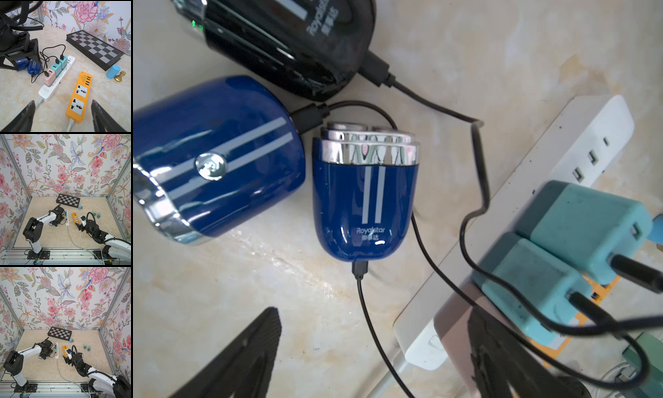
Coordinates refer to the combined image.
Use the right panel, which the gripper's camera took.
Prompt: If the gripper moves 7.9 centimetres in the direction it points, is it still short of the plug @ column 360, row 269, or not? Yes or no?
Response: No

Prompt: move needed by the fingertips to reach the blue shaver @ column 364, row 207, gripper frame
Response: Left by 0.5 centimetres, up by 3.5 centimetres and forward by 2.9 centimetres

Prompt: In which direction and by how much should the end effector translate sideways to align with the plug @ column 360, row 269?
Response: Left by 0.9 centimetres

